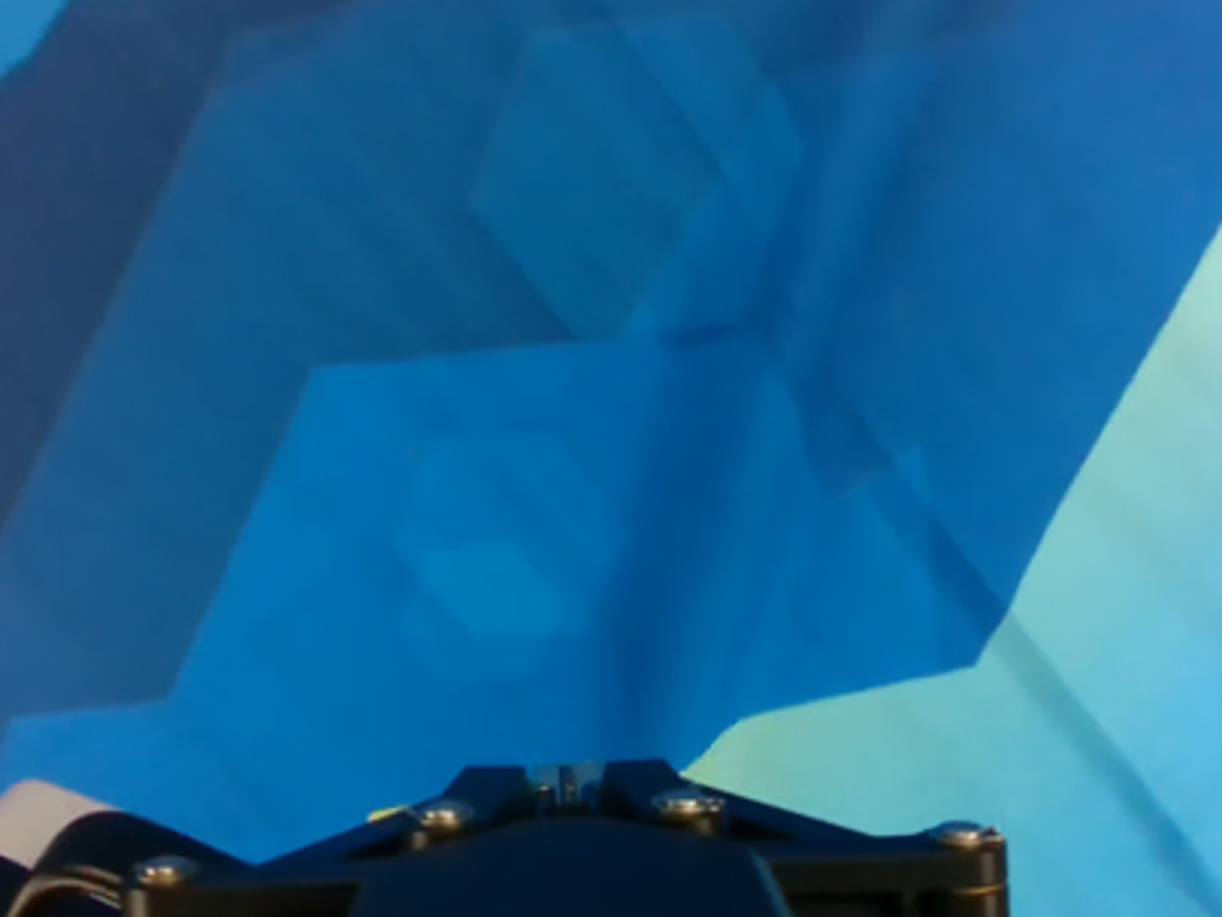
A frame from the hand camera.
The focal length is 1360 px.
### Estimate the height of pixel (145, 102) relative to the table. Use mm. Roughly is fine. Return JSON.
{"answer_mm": 0}

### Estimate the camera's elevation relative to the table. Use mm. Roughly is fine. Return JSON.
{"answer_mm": 356}

